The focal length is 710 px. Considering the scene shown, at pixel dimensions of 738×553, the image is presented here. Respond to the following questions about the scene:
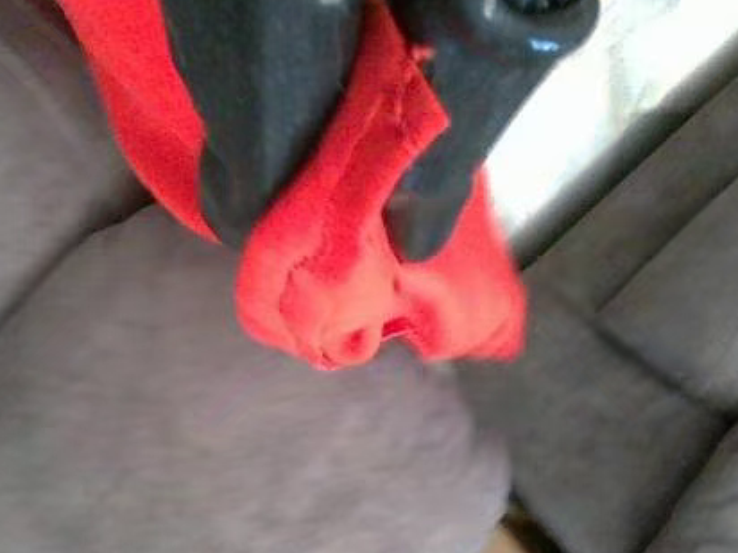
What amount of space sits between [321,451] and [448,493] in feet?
0.297

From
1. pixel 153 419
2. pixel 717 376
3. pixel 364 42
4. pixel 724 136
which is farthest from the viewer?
pixel 724 136

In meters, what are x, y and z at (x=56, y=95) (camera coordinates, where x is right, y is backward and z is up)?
(-0.140, -0.307, 0.081)

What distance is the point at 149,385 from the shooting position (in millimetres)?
277

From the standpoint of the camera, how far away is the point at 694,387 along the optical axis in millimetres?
881

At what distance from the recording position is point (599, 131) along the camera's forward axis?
3.773ft

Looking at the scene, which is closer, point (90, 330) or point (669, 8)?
point (90, 330)

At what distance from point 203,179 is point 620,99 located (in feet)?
3.825

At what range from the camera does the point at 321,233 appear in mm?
70

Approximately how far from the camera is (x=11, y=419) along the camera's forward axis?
273 mm

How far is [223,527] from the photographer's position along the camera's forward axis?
0.949 feet

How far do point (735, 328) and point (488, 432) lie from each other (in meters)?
0.601

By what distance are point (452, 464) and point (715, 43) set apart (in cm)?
106.7

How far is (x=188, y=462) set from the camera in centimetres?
28.0

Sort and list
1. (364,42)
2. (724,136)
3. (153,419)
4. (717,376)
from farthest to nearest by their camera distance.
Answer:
(724,136), (717,376), (153,419), (364,42)

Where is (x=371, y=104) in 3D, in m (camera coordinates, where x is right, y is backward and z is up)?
(0.000, -0.062, 0.015)

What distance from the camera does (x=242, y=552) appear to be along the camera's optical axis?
0.295 m

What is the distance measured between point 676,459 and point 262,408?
0.706 m

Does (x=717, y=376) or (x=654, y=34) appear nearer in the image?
(x=717, y=376)

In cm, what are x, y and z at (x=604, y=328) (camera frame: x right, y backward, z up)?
(30.2, -94.1, -6.8)

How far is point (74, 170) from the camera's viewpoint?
12.26 inches

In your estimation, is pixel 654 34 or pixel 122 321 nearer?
pixel 122 321

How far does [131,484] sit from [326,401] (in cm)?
8.7
